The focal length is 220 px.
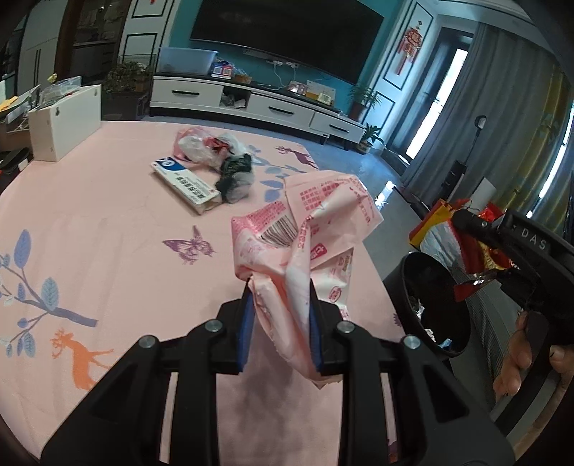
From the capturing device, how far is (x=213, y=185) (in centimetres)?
34.0

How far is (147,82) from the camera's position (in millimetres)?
1286

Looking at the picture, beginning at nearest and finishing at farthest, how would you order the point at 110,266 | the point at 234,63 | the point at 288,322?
1. the point at 288,322
2. the point at 110,266
3. the point at 234,63

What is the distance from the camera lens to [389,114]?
7.166ft

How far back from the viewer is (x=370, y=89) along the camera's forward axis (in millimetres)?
1898

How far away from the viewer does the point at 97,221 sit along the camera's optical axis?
215mm

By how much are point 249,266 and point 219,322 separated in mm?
41

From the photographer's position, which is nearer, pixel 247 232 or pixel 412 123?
pixel 247 232

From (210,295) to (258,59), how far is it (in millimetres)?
2104

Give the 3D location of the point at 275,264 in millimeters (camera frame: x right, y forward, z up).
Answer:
(-2, 107, -16)

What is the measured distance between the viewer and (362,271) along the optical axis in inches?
12.14

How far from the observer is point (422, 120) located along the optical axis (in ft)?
6.986

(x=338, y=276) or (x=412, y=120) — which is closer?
(x=338, y=276)

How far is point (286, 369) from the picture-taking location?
178 millimetres

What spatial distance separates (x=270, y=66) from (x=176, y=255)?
2066 millimetres

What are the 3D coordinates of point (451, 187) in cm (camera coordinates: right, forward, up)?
(144.9, 141.0, 36.4)

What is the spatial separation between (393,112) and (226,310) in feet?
9.686

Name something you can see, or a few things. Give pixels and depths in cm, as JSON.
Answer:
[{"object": "pink table", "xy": [108, 222], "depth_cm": 22.1}]
